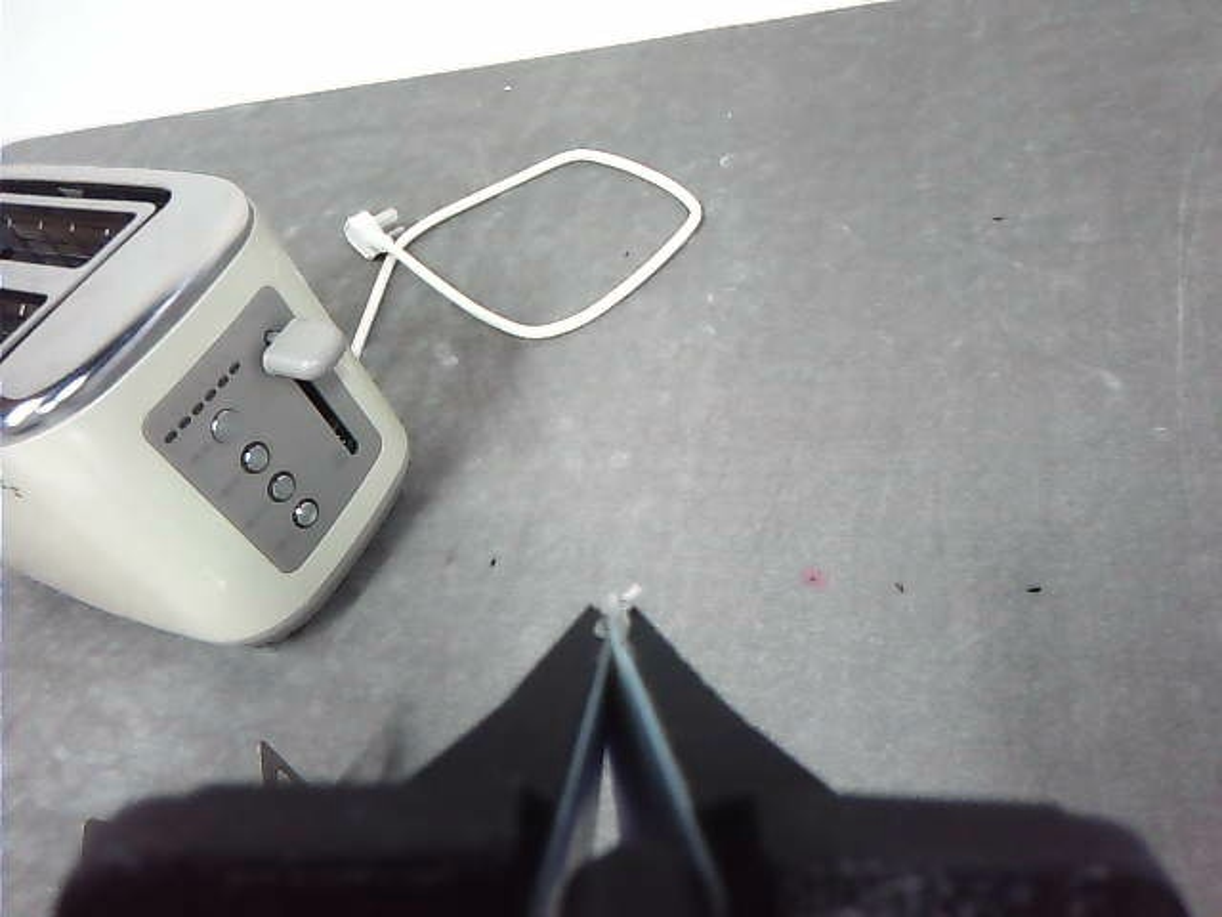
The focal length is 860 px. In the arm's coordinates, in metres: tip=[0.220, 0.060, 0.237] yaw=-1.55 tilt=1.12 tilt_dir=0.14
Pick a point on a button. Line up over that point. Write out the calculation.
Button: pixel (256, 457)
Spot straight below the gripper: below the picture
Offset right in the picture ≈ -0.190 m
Offset up in the picture ≈ 0.177 m
Picture right, in the arm's axes = (cos(yaw), sin(yaw)) = (cos(-1.55), sin(-1.55)) = (0.021, -1.000)
Picture up, in the arm's axes = (-sin(yaw), cos(yaw)) = (1.000, 0.021)
Move = offset right × picture right + offset up × picture up = -0.190 × (0.021, -1.000) + 0.177 × (1.000, 0.021) = (0.173, 0.194) m
Target = tip + move = (0.220, 0.060) + (0.173, 0.194) = (0.393, 0.254) m
Length of the move = √(0.173² + 0.194²) = 0.260 m
Already lined up (within 0.02 m)? 0.260 ≥ 0.02, so no
